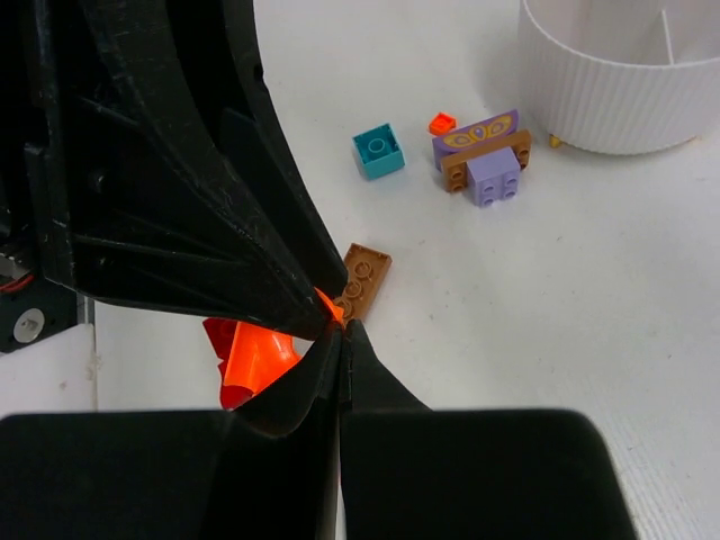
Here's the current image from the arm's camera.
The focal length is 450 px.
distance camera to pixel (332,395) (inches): 4
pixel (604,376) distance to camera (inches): 10
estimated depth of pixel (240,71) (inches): 5
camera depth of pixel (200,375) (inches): 13
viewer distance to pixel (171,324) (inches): 14
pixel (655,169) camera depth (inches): 12
